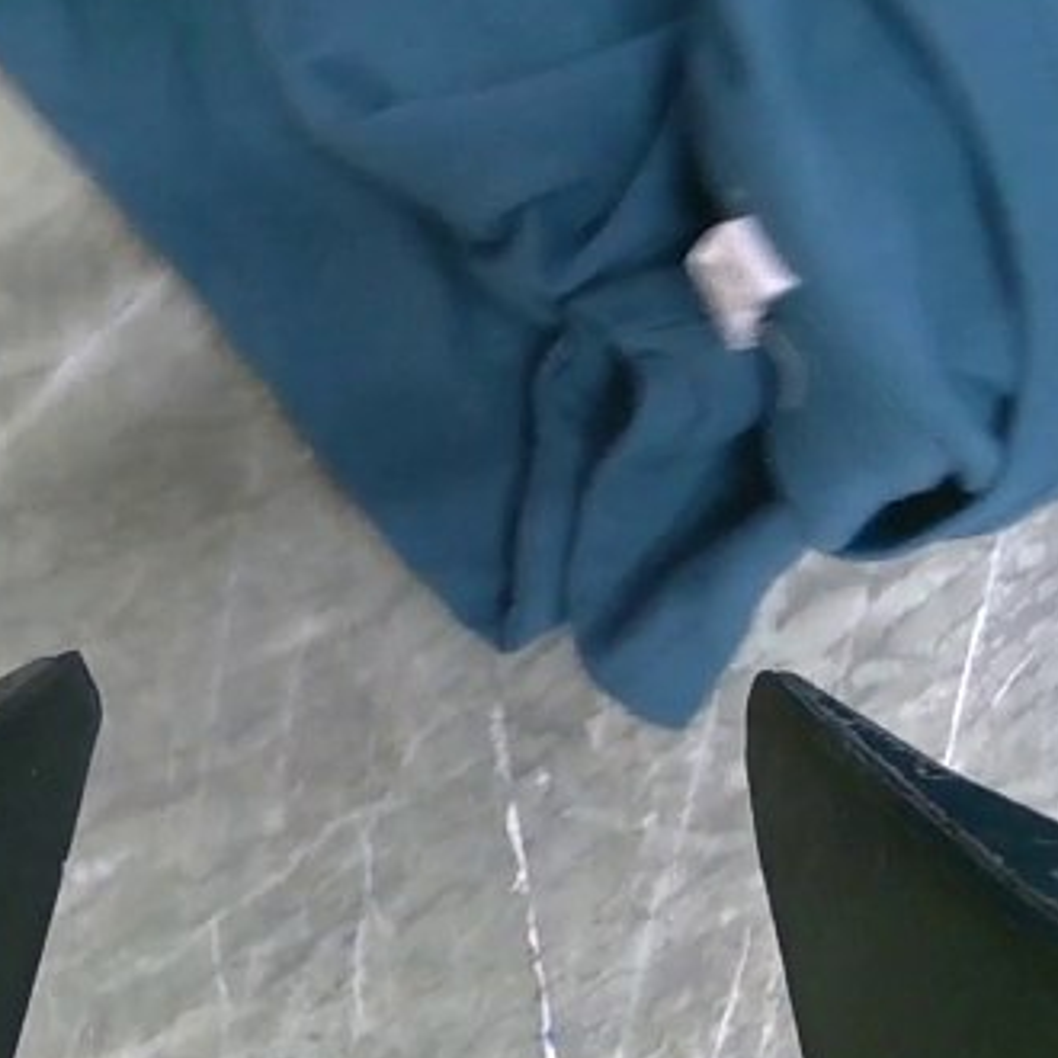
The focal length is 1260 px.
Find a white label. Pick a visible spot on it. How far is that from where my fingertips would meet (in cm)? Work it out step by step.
Where the fingertips would meet: at (413, 693), depth ≈ 14.9 cm
White label: at (742, 277), depth ≈ 20.0 cm
Ahead = object depth − fingertip depth = 20.0 − 14.9 = 5.1 cm
Right of the fingertips ≈ 5.0 cm
Down from the fingertips ≈ -6.0 cm
Total distance = √(ahead² + right² + down²) = √(5.1² + 5.0² + (-6.0)²) = 9.3 cm
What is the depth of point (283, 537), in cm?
23.5
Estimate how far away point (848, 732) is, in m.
0.121
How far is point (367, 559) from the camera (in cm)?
24.3
